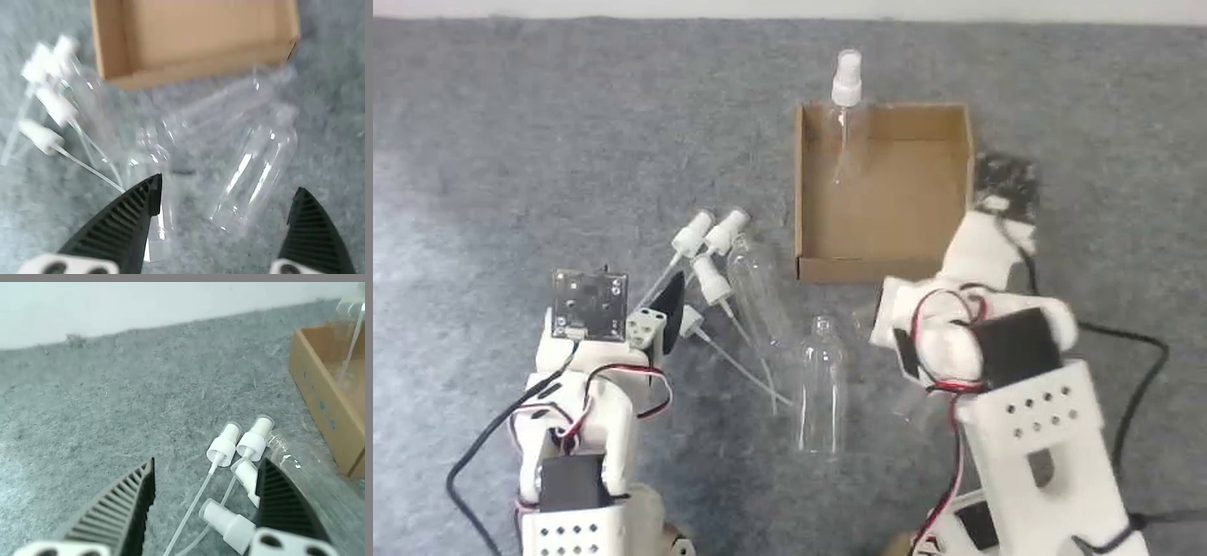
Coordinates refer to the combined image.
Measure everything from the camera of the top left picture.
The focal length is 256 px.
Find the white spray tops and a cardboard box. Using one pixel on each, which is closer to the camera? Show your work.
White spray tops: at (48, 56), depth ~ 28.5 cm
Cardboard box: at (199, 65), depth ~ 22.2 cm
Comparison: 22.2 < 28.5
Closer: cardboard box
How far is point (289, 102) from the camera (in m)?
0.220
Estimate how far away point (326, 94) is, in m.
0.214
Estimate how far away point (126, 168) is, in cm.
26.8
